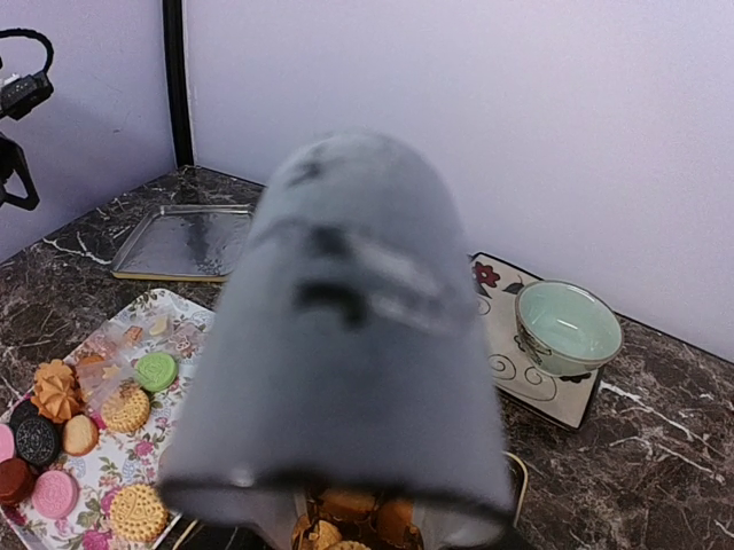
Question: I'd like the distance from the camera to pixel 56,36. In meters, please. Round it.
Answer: 0.44

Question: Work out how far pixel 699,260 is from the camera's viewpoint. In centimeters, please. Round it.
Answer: 39

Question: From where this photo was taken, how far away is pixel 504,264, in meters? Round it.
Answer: 0.51

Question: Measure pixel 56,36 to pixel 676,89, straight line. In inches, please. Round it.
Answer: 36

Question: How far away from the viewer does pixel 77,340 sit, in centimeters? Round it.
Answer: 36

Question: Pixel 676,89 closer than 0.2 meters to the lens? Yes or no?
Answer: No

